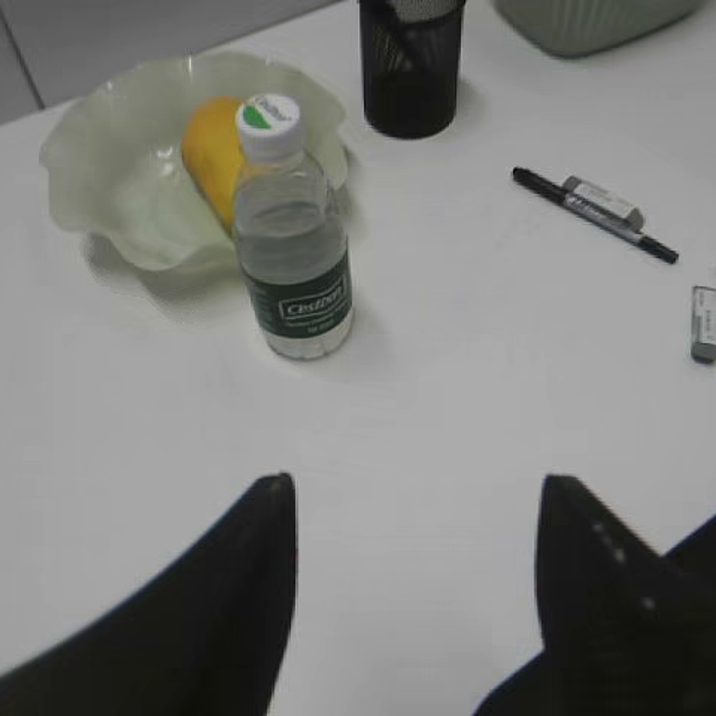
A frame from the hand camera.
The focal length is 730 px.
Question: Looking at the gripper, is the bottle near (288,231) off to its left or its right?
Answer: left

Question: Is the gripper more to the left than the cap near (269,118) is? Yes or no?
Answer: no

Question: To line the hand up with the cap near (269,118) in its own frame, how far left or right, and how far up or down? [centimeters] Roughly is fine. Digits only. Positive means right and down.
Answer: -7, -5

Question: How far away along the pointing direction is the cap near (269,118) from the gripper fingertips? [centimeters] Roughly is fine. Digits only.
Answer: 26

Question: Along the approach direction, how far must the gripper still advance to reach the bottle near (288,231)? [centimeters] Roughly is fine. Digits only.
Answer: 28

